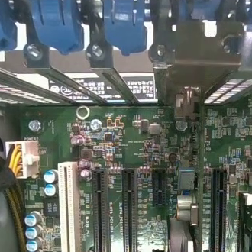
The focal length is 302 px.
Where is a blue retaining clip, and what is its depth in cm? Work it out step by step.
Position in the image: (62, 20)
Opposite edges: (35, 28), (78, 18)
Size in the image = √((78 − 35)² + (28 − 18)²) = 44 px
Physical size ≈ 1.2 cm
Depth = focal length × physical size / size in the image = 302 × 1.2 / 44 = 8.2 cm
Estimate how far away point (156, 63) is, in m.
0.099
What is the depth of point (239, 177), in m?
0.210
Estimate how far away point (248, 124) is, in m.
0.206
